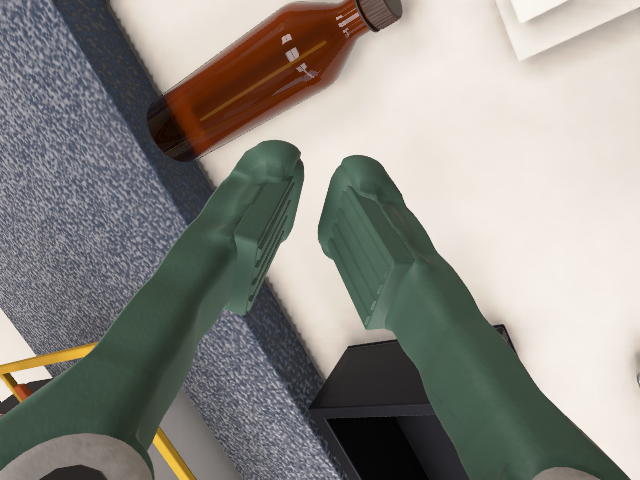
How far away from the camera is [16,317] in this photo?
2.251 ft

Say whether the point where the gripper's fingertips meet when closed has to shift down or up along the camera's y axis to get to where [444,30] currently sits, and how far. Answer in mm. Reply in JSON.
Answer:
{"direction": "up", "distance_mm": 124}

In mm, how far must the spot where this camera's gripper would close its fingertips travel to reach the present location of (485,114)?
235

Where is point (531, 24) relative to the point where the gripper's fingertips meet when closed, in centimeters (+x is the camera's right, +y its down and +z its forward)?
(12.3, -11.0, 13.9)

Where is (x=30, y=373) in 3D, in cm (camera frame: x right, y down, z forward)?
(-54.6, 25.2, 90.5)

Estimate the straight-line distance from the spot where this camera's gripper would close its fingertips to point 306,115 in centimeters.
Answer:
26.8

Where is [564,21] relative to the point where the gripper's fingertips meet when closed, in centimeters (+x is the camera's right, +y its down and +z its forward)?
(13.8, -10.8, 13.1)

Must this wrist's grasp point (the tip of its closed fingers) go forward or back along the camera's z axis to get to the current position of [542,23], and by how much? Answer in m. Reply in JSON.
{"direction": "forward", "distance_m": 0.136}

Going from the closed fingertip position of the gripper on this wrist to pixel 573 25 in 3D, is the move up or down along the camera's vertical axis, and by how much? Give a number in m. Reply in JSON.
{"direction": "up", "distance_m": 0.105}

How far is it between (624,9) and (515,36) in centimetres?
5.4

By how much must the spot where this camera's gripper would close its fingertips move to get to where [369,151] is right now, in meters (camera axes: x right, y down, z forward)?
(0.042, -0.056, 0.243)

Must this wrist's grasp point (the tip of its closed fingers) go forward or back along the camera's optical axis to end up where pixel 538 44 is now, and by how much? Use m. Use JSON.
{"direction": "forward", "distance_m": 0.142}

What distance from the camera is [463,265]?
0.387 metres

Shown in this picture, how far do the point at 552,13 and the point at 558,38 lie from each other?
14 millimetres

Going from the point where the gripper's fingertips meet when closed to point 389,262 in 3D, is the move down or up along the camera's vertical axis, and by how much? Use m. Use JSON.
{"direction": "down", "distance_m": 0.018}

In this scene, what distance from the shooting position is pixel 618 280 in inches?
13.28

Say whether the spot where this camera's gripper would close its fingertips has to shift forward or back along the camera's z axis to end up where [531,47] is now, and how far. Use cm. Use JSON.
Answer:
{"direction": "forward", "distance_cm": 14.4}

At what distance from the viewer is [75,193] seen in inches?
19.12

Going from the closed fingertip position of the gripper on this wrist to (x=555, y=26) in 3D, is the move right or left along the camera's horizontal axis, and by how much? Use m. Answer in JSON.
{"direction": "right", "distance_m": 0.135}

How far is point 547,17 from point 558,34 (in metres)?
0.011
